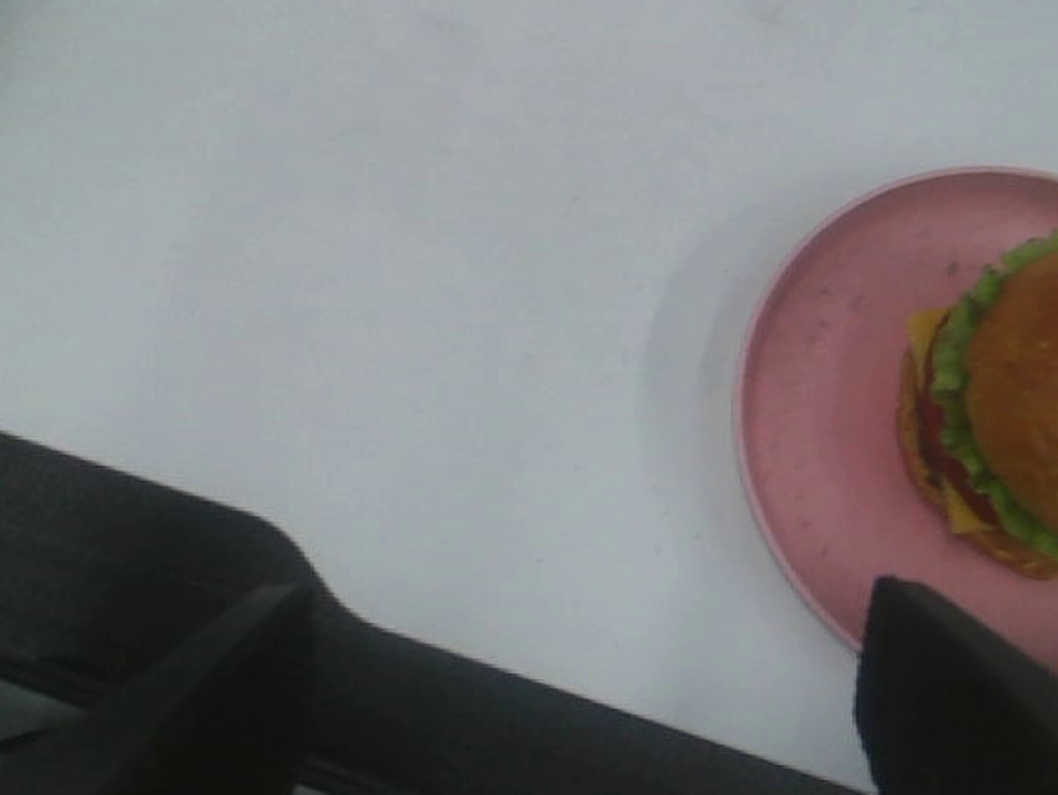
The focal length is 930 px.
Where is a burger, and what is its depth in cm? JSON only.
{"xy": [1043, 416], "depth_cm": 28.3}
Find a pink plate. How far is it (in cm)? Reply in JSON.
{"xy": [843, 519], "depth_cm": 35.6}
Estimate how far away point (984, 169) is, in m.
0.367
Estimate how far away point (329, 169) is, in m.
0.392
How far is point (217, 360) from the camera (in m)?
0.371
